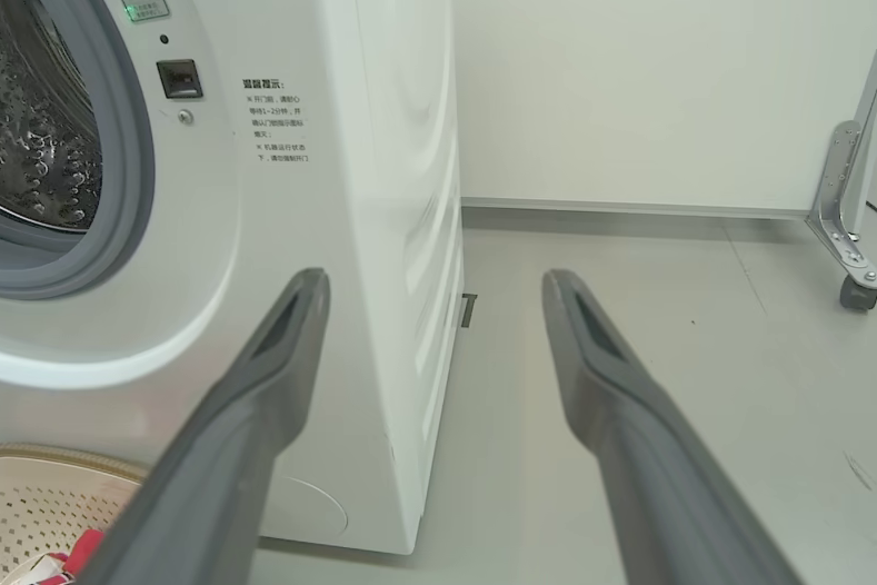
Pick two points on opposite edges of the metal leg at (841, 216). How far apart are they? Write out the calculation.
True size: about 23.8 cm
Endpoints: (830, 146), (856, 308)
Size in pixels = sqrt((856 - 830)^2 + (308 - 146)^2) = 164 px
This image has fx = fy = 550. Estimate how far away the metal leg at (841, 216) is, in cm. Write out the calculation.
Distance from the camera = focal length * true size / size in pixels = 550 * 23.8 / 164 = 79.8 cm
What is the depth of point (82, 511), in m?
0.49
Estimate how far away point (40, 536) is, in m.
0.51
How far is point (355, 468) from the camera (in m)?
0.43
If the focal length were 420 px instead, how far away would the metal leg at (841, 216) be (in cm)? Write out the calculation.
Distance from the camera = focal length * true size / size in pixels = 420 * 23.8 / 164 = 61.0 cm
